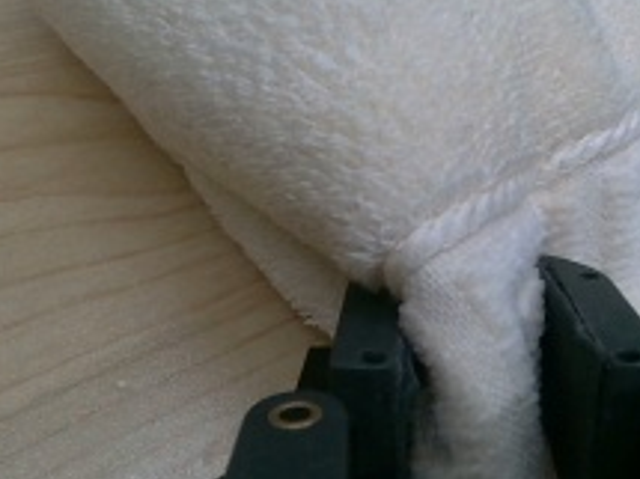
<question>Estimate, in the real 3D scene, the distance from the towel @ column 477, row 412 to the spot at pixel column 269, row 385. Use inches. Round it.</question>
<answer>Close to 2 in.</answer>
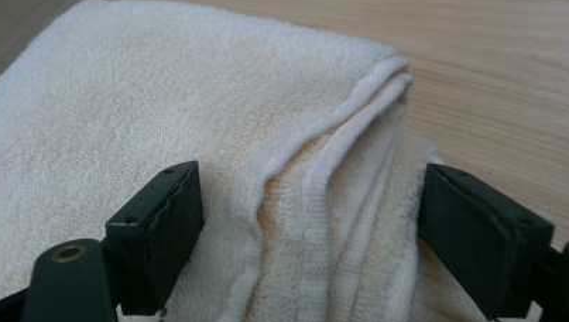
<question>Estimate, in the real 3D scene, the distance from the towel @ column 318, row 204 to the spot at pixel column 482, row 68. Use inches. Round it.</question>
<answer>Close to 5 in.</answer>
